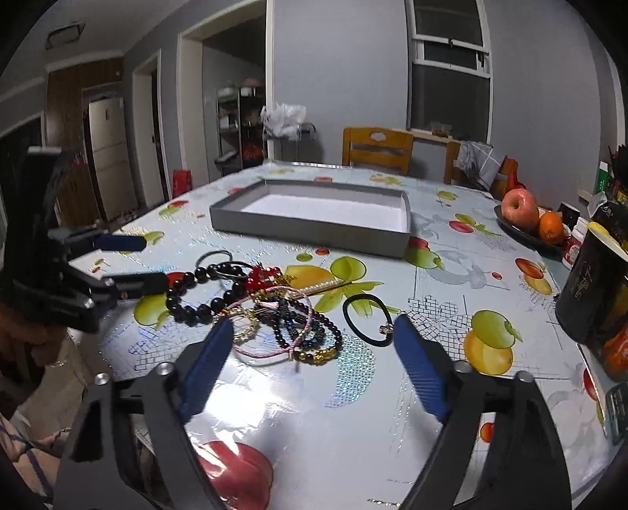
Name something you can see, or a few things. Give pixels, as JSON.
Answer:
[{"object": "hair tie", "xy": [369, 320]}]

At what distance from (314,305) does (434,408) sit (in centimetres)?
16.3

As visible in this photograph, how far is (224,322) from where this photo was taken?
0.11 m

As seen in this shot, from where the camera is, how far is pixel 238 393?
0.469 ft

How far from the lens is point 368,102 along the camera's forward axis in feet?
3.98

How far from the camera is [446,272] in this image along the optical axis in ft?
0.87

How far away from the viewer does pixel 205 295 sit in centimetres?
23.3

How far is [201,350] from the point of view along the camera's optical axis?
8.6 cm

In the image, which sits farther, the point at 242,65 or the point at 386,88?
the point at 242,65

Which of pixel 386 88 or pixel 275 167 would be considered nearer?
pixel 275 167

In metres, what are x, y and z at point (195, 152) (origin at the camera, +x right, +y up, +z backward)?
(-1.251, 1.141, -2.225)

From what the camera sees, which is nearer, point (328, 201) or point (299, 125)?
point (328, 201)

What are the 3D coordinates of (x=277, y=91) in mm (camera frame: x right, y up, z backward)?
(-239, 1164, -1400)

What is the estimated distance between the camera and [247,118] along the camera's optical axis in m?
2.35

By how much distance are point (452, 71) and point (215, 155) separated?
2.52 meters

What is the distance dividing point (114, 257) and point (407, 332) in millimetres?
414

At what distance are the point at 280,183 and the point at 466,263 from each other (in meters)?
0.39

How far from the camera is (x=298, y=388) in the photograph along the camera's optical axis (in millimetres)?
149
